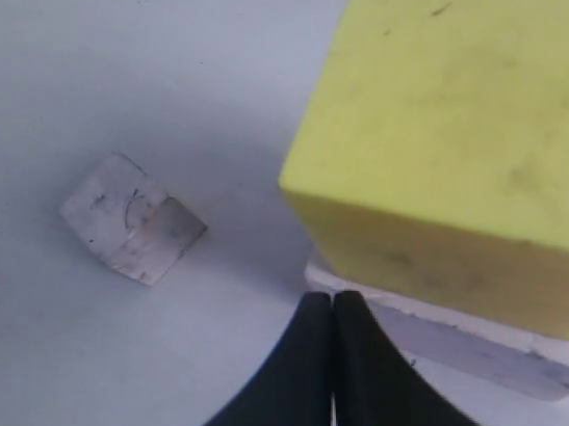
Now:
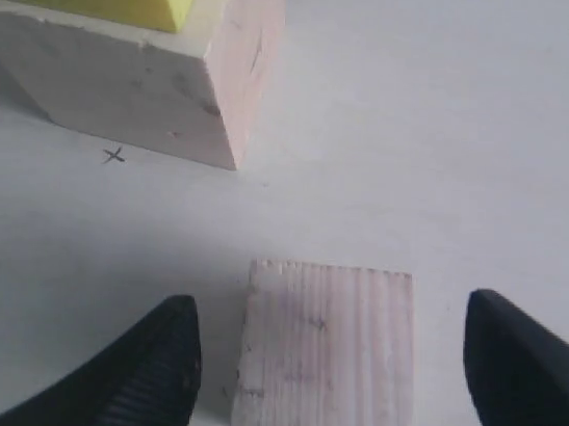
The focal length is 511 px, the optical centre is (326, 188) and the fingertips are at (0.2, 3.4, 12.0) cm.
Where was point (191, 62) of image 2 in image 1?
out of view
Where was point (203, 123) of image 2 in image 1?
[550, 386]
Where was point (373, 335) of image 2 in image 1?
out of view
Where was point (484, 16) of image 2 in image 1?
out of view
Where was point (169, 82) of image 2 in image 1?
[536, 369]
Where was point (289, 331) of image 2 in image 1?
out of view
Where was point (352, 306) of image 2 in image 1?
out of view
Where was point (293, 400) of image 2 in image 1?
out of view
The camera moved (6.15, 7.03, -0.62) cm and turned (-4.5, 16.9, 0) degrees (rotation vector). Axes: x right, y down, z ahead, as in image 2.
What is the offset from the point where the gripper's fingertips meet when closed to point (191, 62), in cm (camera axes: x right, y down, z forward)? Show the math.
Same point in image 1: out of view, so can't triangulate
Estimated depth ≈ 14.6 cm
Right of the camera = (x - centre x) × depth / focal length = (191 - 326) × 14.6 / 511 = -3.9 cm
Down from the camera = (y - centre y) × depth / focal length = (62 - 188) × 14.6 / 511 = -3.6 cm
Offset = (right, down, depth) - fingertips = (-3.9, -3.6, 14.6) - (0.2, 3.4, 12.0) = (-4.1, -7.0, 2.6) cm
Between the fingers? no
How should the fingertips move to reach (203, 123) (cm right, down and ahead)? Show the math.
Same point in image 1: (550, 386)
Lens distortion: small
With the camera's turn undone = (550, 386) rotated by (4.5, -16.9, 0) degrees = (383, 328)
Parallax in y = 328 - 123 = 205 px
Pixels from centre = 328 - 188 = 140 px
Depth = (focal length × move down - pixels from centre × move ahead) / parallax = (511 × 7.03 - 140 × (-0.62)) / 205 = (3592.33 - (-86.8)) / 205 = 3679.13 / 205 = 17.9 cm
Right of the camera = (x - centre x) × depth / focal length = (203 - 326) × 17.9 / 511 = -4.3 cm
Down from the camera = (y - centre y) × depth / focal length = (123 - 188) × 17.9 / 511 = -2.3 cm
Offset = (right, down, depth) - fingertips = (-4.3, -2.3, 17.9) - (0.2, 3.4, 12.0) = (-4.5, -5.7, 5.9) cm
Between the fingers? no
